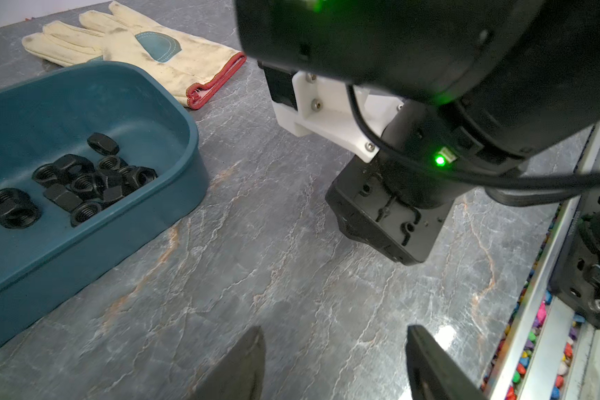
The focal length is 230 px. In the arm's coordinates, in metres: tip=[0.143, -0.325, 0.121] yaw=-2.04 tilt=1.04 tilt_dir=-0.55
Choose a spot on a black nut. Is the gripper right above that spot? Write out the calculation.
Black nut: pixel (99, 142)
Spot straight below the gripper: (315, 350)
Offset right in the picture ≈ -0.222 m
Offset up in the picture ≈ 0.166 m
Picture right, in the arm's axes = (cos(yaw), sin(yaw)) = (cos(-2.04), sin(-2.04)) = (-0.452, -0.892)
Picture up, in the arm's axes = (-sin(yaw), cos(yaw)) = (0.892, -0.452)
Move = offset right × picture right + offset up × picture up = -0.222 × (-0.452, -0.892) + 0.166 × (0.892, -0.452) = (0.248, 0.123) m
Goal = tip + move = (0.143, -0.325) + (0.248, 0.123) = (0.391, -0.202) m
Length of the move = √(0.248² + 0.123²) = 0.277 m
Lined up (within 0.02 m)? 0.277 ≥ 0.02, so no
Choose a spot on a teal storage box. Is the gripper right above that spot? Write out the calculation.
Teal storage box: pixel (104, 97)
Spot straight below the gripper: (315, 350)
Offset right in the picture ≈ -0.220 m
Offset up in the picture ≈ 0.201 m
Picture right, in the arm's axes = (cos(yaw), sin(yaw)) = (cos(-2.04), sin(-2.04)) = (-0.452, -0.892)
Picture up, in the arm's axes = (-sin(yaw), cos(yaw)) = (0.892, -0.452)
Move = offset right × picture right + offset up × picture up = -0.220 × (-0.452, -0.892) + 0.201 × (0.892, -0.452) = (0.279, 0.105) m
Goal = tip + move = (0.143, -0.325) + (0.279, 0.105) = (0.422, -0.220) m
Length of the move = √(0.279² + 0.105²) = 0.298 m
Lined up (within 0.02 m)? 0.298 ≥ 0.02, so no
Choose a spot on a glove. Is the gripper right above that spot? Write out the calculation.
Glove: pixel (192, 65)
Spot straight below the gripper: (315, 350)
Offset right in the picture ≈ -0.182 m
Offset up in the picture ≈ 0.317 m
Picture right, in the arm's axes = (cos(yaw), sin(yaw)) = (cos(-2.04), sin(-2.04)) = (-0.452, -0.892)
Picture up, in the arm's axes = (-sin(yaw), cos(yaw)) = (0.892, -0.452)
Move = offset right × picture right + offset up × picture up = -0.182 × (-0.452, -0.892) + 0.317 × (0.892, -0.452) = (0.365, 0.019) m
Goal = tip + move = (0.143, -0.325) + (0.365, 0.019) = (0.508, -0.306) m
Length of the move = √(0.365² + 0.019²) = 0.365 m
Lined up (within 0.02 m)? 0.365 ≥ 0.02, so no
